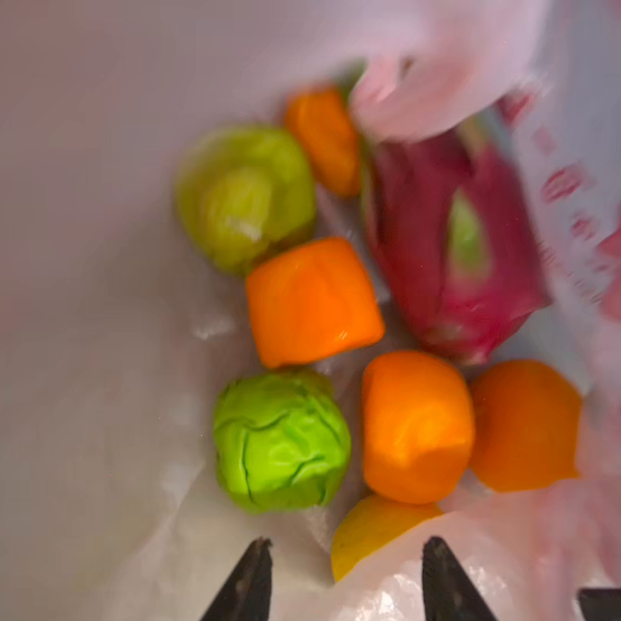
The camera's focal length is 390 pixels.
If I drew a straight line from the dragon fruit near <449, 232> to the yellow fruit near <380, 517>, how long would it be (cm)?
13.5 centimeters

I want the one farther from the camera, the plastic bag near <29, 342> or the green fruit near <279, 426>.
The plastic bag

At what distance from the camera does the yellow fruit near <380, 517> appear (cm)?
19.8 centimeters

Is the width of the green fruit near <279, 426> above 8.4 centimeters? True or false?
False

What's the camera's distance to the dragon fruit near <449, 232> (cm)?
16.6 centimeters

